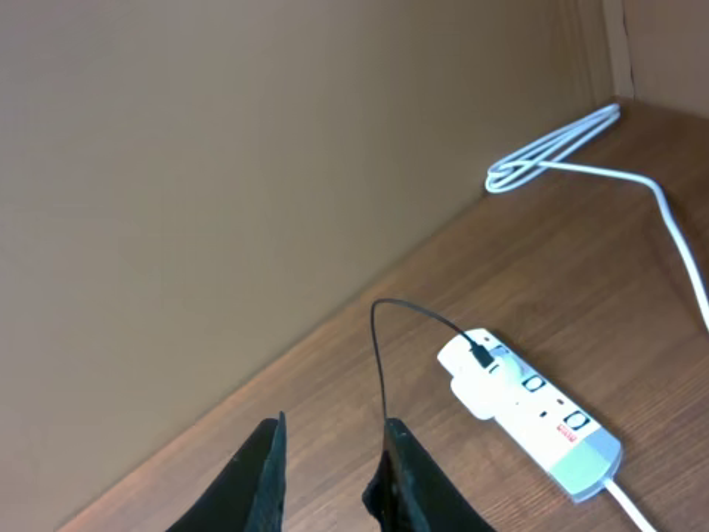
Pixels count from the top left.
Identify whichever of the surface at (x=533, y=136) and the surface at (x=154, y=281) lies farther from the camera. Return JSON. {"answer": "surface at (x=533, y=136)"}
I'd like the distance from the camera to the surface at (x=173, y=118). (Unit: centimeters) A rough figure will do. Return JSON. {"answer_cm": 51}
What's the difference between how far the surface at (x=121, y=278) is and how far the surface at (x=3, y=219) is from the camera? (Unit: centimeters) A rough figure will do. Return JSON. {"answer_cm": 9}
